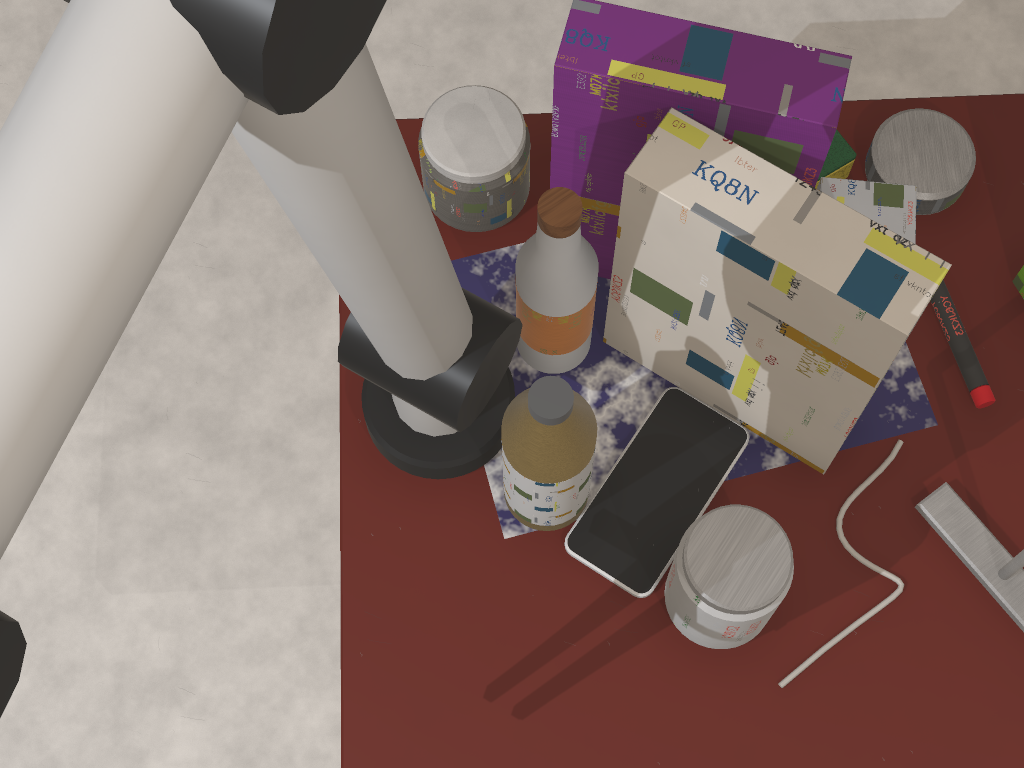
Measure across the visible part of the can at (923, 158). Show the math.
Physical size ≈ 8.5 cm
Opposite edges: (879, 127), (964, 188)
Size in pixels = √((964 - 879)² + (188 - 127)²) = 105 px
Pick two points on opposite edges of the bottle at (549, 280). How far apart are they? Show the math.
Physical size ≈ 5.7 cm
Opposite edges: (516, 280), (596, 280)
Size in pixels = 596 - 516 = 80 px
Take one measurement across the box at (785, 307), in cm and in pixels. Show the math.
Physical size ≈ 20.3 cm
Opposite edges: (620, 208), (887, 369)
Size in pixels = √((887 - 620)² + (369 - 208)²) = 312 px
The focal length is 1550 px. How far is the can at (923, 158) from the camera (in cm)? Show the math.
Distance from the camera = focal length × physical size / size in pixels = 1550 × 8.5 / 105 = 125.5 cm
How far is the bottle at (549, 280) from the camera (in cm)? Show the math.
Distance from the camera = focal length × physical size / size in pixels = 1550 × 5.7 / 80 = 110.4 cm
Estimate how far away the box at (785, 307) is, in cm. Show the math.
Distance from the camera = focal length × physical size / size in pixels = 1550 × 20.3 / 312 = 100.8 cm
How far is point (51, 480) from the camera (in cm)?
199.8
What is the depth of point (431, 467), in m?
1.181
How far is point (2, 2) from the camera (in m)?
2.255
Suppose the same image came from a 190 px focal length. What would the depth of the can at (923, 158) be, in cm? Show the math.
Distance from the camera = focal length × physical size / size in pixels = 190 × 8.5 / 105 = 15.4 cm
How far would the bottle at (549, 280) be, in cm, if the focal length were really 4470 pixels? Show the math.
Distance from the camera = focal length × physical size / size in pixels = 4470 × 5.7 / 80 = 318.5 cm
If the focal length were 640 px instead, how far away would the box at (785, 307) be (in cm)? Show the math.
Distance from the camera = focal length × physical size / size in pixels = 640 × 20.3 / 312 = 41.6 cm
